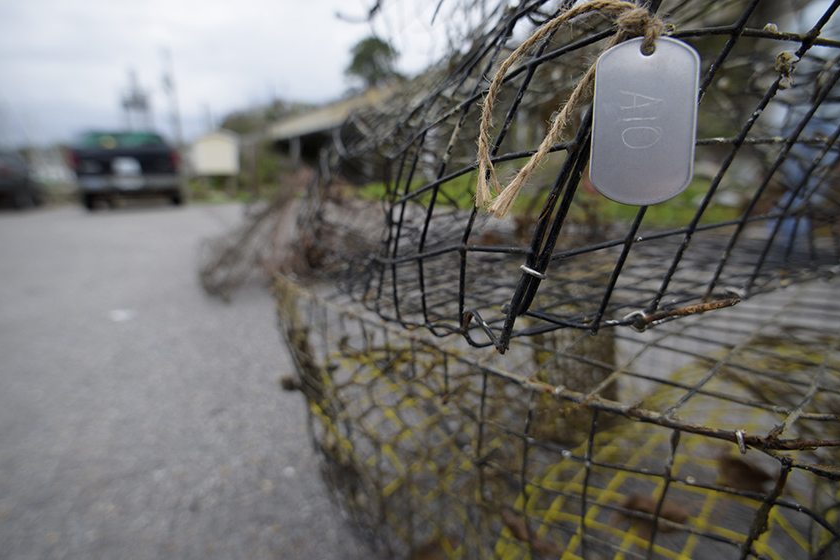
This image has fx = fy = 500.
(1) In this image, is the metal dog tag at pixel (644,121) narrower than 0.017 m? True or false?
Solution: False
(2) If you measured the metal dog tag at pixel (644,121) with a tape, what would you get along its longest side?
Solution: I make the metal dog tag at pixel (644,121) about 0.050 m.
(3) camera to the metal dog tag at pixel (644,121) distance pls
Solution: Approximately 0.148 m.
